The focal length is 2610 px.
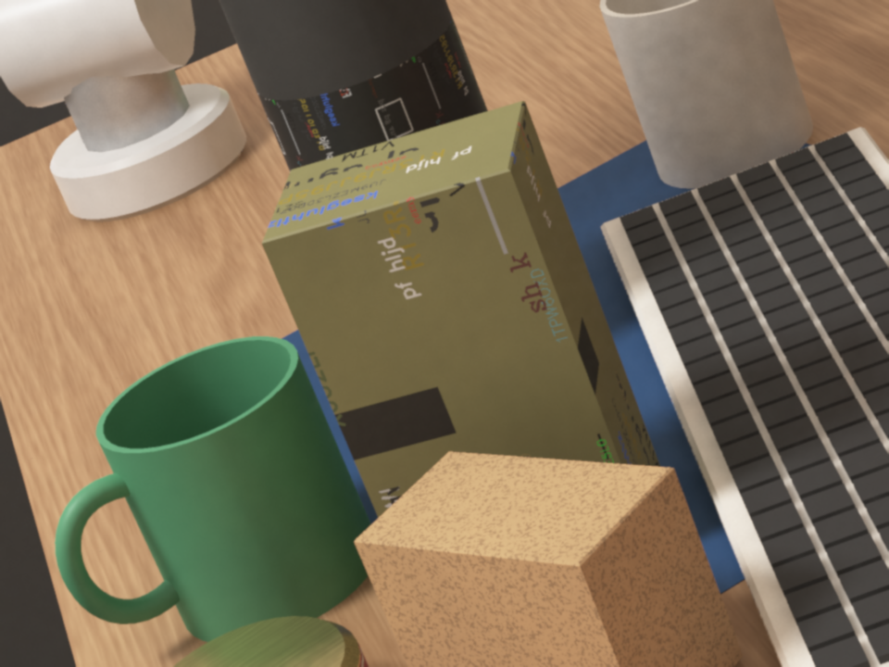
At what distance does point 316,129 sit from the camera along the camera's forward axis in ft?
3.52

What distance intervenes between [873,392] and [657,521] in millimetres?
163

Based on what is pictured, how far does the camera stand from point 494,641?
34.06 inches

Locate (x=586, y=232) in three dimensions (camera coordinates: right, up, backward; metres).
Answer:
(0.068, 0.048, -1.246)

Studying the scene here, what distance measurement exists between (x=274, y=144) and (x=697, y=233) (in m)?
0.43

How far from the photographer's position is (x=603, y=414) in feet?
3.06

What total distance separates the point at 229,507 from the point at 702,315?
0.23 metres

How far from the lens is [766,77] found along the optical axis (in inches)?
48.21

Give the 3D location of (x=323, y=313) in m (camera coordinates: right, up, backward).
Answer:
(-0.043, 0.007, -0.925)

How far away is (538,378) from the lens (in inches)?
36.53

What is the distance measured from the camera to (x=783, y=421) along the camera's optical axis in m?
0.98

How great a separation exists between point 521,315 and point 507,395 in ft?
0.11

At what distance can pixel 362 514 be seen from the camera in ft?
3.38

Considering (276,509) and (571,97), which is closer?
(276,509)

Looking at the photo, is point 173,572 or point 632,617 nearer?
point 632,617

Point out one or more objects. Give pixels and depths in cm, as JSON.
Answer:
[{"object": "mug", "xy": [224, 493], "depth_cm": 98.1}]

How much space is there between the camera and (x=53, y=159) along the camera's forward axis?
5.020 feet

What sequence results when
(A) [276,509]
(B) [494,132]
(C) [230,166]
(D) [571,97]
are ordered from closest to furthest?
(B) [494,132] < (A) [276,509] < (D) [571,97] < (C) [230,166]
